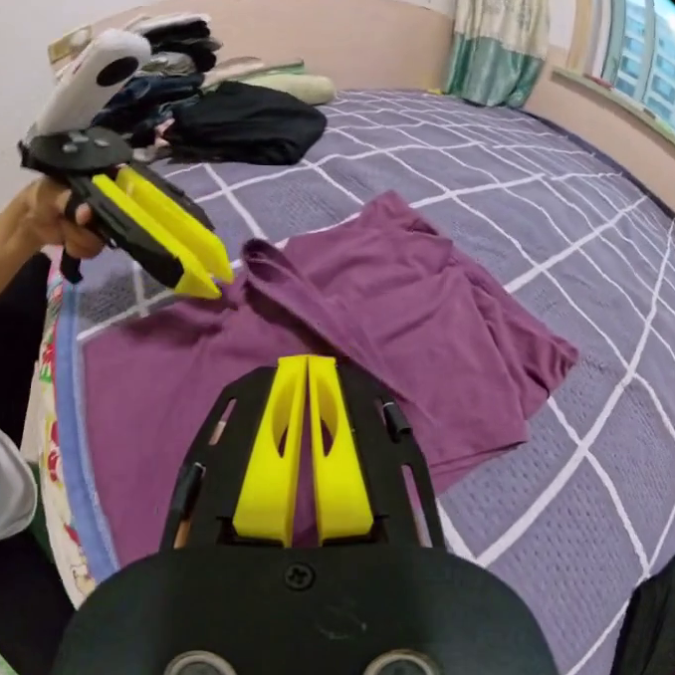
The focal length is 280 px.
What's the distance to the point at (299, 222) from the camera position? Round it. 0.35 m
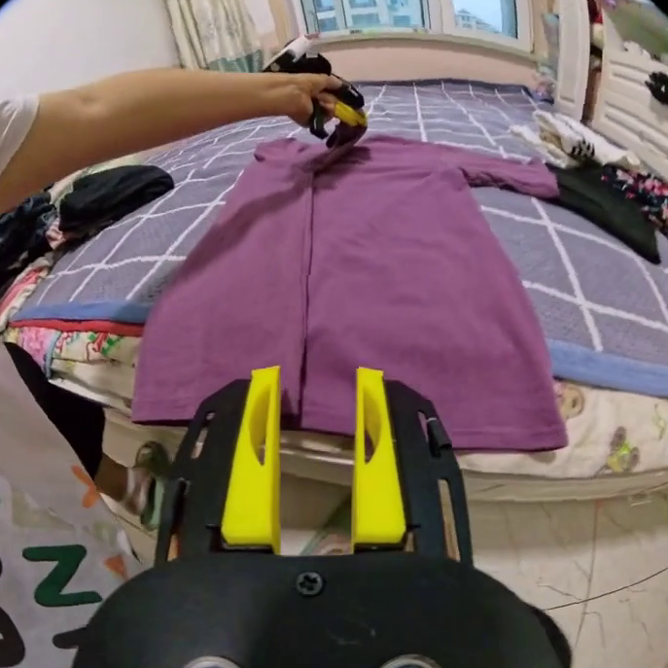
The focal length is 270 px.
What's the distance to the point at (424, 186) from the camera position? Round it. 0.39 m
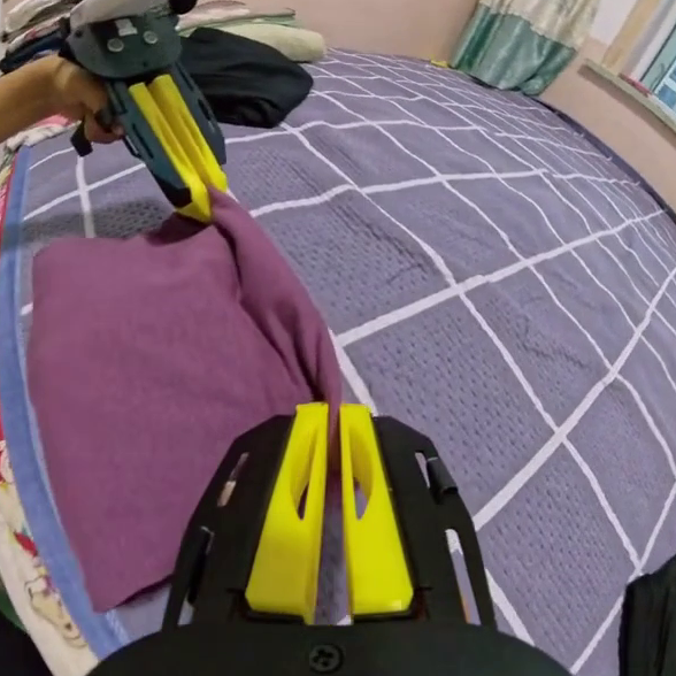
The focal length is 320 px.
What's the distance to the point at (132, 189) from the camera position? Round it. 0.34 m
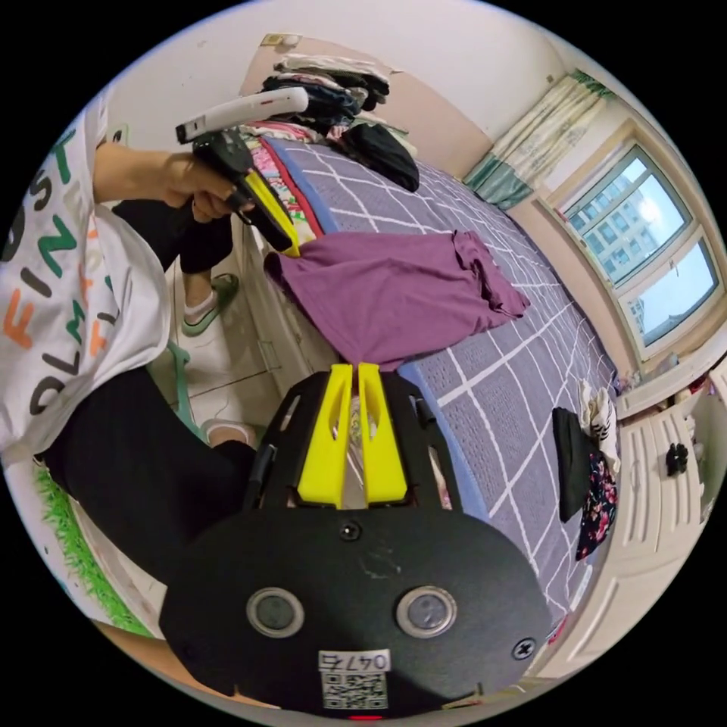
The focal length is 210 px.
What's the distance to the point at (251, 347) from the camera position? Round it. 0.67 m
